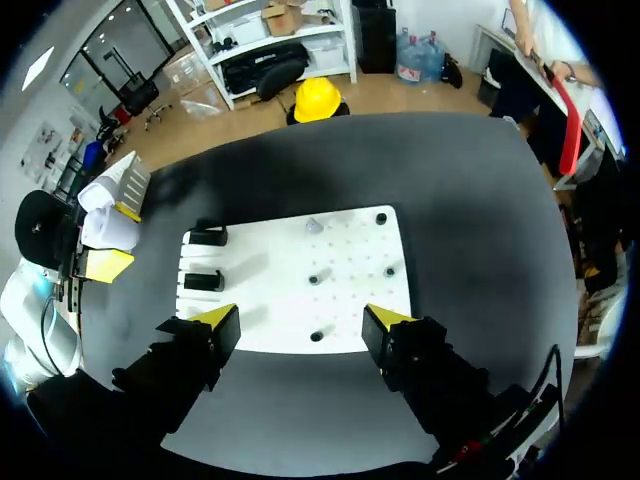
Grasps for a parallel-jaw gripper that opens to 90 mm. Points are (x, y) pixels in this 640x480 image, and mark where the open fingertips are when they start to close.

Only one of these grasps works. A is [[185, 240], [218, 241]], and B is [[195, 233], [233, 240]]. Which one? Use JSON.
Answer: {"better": "B", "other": "finger_hits_object"}

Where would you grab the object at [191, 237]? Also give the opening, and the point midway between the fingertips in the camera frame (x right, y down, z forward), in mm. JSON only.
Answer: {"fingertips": [[210, 256], [213, 225]], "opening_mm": 44, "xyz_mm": [-130, 10, 267]}

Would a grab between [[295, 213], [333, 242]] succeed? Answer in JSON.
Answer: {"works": false, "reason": "slips"}

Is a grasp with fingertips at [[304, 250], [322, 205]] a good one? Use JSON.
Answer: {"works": true}

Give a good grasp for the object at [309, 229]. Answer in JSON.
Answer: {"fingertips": [[310, 239], [317, 214]]}

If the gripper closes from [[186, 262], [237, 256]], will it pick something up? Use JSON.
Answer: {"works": false, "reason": "misses"}

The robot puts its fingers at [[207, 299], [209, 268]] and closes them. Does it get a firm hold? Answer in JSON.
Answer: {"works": true}

